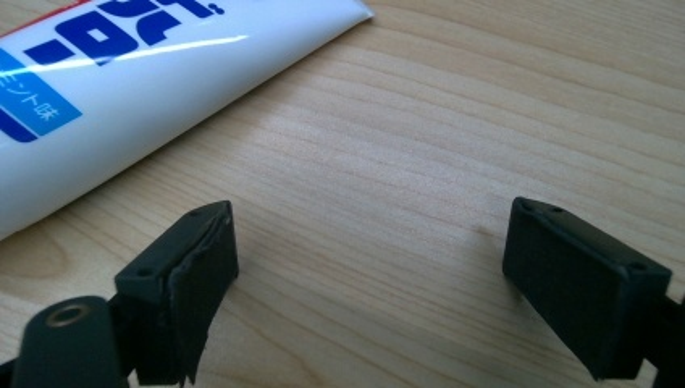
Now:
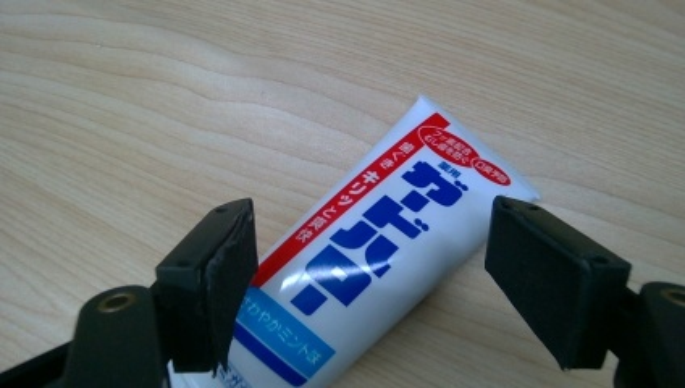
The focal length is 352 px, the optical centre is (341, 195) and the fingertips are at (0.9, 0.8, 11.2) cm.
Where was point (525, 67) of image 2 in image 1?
out of view
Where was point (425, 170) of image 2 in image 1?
out of view
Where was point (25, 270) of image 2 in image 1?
out of view
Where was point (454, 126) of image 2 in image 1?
out of view
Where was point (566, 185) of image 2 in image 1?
[407, 12]
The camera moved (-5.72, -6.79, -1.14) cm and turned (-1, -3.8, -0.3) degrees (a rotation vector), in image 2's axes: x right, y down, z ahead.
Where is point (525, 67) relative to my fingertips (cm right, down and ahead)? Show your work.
Match in image 1: out of view, so can't triangulate
Depth ≈ 16.0 cm
Right of the camera ≈ 8.5 cm
Down from the camera ≈ -5.9 cm
Offset = (right, down, depth) − fingertips = (8.5, -5.9, 16.0) − (0.9, 0.8, 11.2) = (7.6, -6.7, 4.8) cm
Between the fingers? no
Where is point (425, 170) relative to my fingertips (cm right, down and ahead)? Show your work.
Match in image 1: out of view, so can't triangulate
Depth ≈ 12.2 cm
Right of the camera = (x − centre x) × depth ÷ focal length = (425 − 341) × 12.2 ÷ 352 = 2.9 cm
Down from the camera = (y − centre y) × depth ÷ focal length = (170 − 195) × 12.2 ÷ 352 = -0.9 cm
Offset = (right, down, depth) − fingertips = (2.9, -0.9, 12.2) − (0.9, 0.8, 11.2) = (2.0, -1.7, 1.0) cm
Between the fingers? maybe
